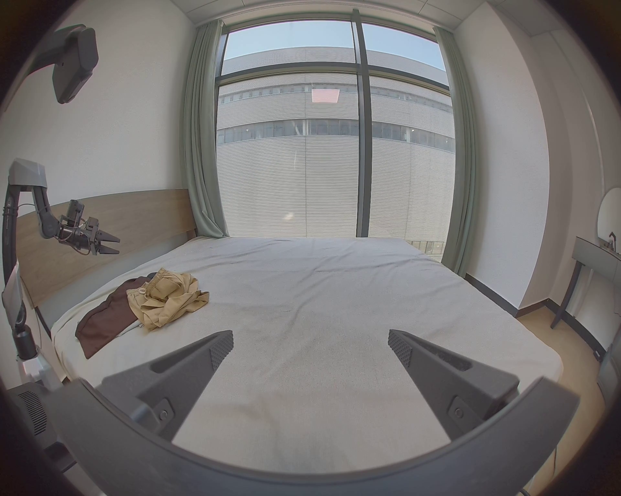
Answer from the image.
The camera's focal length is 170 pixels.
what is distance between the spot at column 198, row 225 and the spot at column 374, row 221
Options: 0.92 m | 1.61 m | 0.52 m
1.61 m
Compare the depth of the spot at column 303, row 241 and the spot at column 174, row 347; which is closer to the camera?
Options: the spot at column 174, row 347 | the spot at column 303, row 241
the spot at column 174, row 347
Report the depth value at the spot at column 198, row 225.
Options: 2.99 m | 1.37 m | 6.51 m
1.37 m
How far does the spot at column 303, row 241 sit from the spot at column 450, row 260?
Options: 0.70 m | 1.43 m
1.43 m
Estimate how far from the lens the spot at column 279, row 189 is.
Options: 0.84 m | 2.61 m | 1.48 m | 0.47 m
1.48 m
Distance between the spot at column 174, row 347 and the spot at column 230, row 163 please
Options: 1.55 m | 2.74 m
1.55 m
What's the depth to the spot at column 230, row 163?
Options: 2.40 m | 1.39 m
1.39 m
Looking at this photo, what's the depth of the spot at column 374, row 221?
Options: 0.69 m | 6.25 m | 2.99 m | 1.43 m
1.43 m
